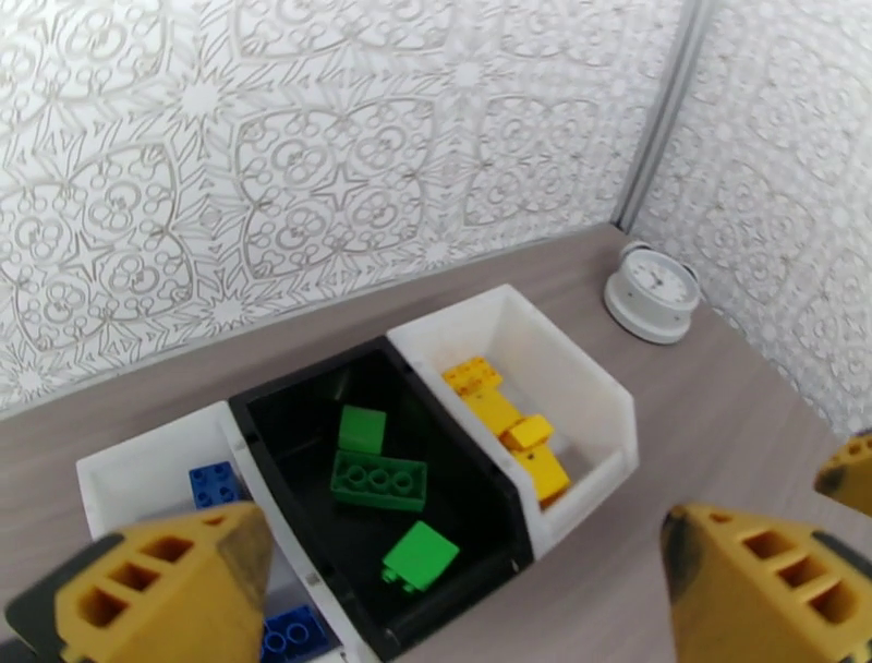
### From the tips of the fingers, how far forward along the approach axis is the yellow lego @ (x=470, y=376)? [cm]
26.3 centimeters

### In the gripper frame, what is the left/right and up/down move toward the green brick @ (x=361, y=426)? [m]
0.070 meters to the left / 0.129 meters down

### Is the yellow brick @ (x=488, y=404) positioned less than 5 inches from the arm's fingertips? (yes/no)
no

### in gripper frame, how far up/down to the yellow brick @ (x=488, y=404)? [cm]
13.3 centimeters down

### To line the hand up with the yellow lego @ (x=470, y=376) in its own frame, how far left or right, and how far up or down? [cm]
1.0 centimeters to the right / 13.9 centimeters down

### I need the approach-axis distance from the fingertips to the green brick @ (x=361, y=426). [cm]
18.4 centimeters

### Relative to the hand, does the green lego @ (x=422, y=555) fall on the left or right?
left

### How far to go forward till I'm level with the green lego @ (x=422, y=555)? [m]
0.096 meters

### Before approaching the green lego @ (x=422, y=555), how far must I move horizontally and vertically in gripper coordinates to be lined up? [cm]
2.4 centimeters to the left / 15.9 centimeters down

